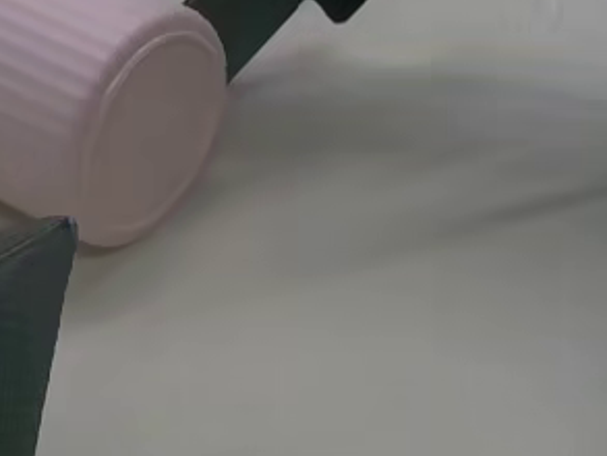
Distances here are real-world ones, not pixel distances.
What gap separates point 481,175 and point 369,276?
6.4cm

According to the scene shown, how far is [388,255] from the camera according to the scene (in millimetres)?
245

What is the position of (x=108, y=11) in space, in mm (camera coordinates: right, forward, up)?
(-53, 218, 59)

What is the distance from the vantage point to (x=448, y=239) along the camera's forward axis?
0.826ft

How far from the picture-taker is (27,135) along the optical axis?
0.714 ft

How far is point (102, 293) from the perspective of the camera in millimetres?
231

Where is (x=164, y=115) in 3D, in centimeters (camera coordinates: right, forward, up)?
(-4.0, 23.4, 3.3)

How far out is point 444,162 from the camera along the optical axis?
0.28m

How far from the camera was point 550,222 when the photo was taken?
0.26m

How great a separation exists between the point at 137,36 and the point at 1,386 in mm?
154

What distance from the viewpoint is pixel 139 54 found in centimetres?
21.6

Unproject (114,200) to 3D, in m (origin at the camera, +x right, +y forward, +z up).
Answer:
(-0.053, 0.232, 0.008)

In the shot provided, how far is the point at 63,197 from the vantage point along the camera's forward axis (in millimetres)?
221

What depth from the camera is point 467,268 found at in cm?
24.3
